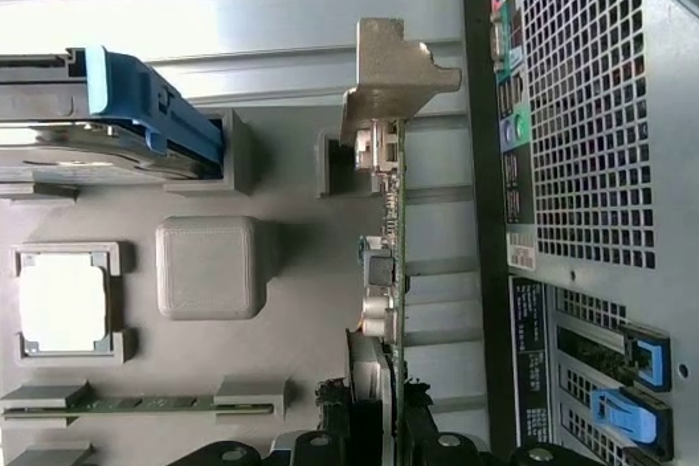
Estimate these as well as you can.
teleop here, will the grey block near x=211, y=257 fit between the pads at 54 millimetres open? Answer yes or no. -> yes
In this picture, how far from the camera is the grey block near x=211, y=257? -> Estimated at 143 millimetres.
